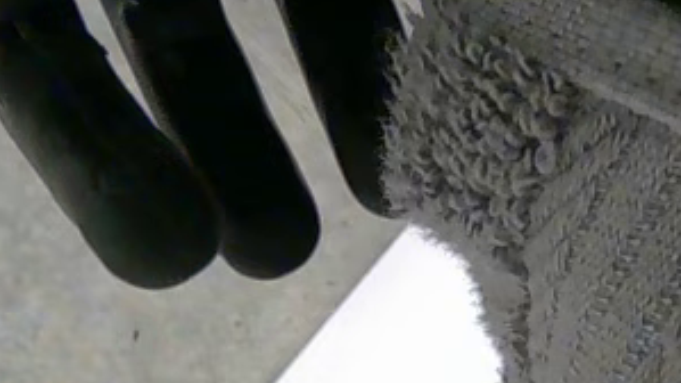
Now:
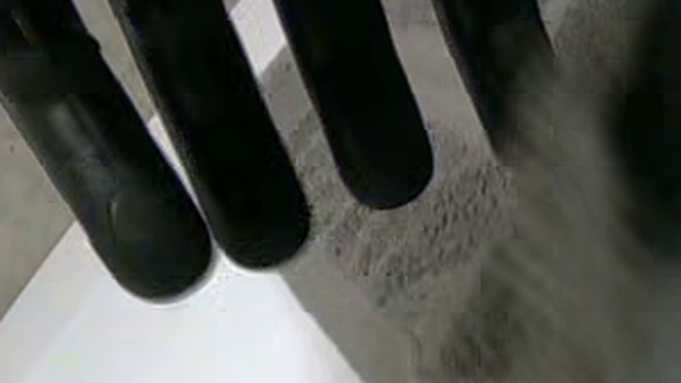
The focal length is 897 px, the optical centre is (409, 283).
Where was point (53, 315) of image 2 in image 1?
out of view
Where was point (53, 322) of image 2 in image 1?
out of view
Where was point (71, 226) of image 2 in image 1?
out of view
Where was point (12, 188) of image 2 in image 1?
out of view
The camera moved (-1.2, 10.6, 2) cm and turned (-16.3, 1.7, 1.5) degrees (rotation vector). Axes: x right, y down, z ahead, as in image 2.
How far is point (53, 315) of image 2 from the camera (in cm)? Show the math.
Same point in image 1: out of view, so can't triangulate
Depth by eye ≈ 54.0 cm
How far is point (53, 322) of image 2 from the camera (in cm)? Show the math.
Same point in image 1: out of view, so can't triangulate
Depth by eye ≈ 53.3 cm
